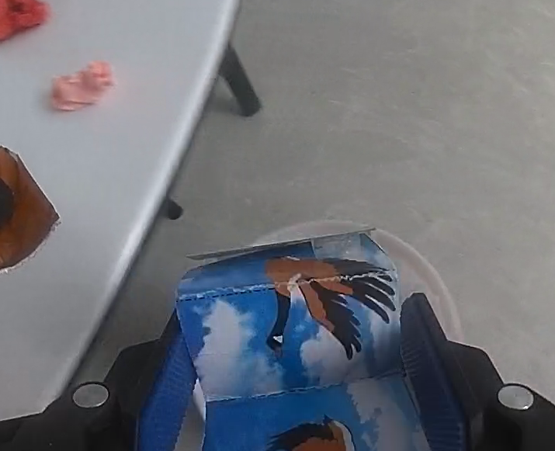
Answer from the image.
Q: 2000 millimeters — is the spot at pixel [288, 69] closer than that to the camera? Reply YES or NO.
A: YES.
Q: How far does the camera sit from the spot at pixel [442, 159]? Tell me briefly.
A: 1054 millimeters, roughly.
Q: Quick one: depth of the spot at pixel [352, 35]? Tell me briefly.
A: It's about 1279 millimeters away.
Q: Going by depth from the camera, is the spot at pixel [475, 99] the nearer one relative to the spot at pixel [10, 233]? Reply YES or NO.
A: NO.
Q: Estimate the camera's range to the spot at pixel [492, 309]. Tell me briefly.
A: About 887 millimeters.
Q: How far back from the lens is the spot at pixel [518, 178]? Tell me briefly.
A: About 989 millimeters from the camera.
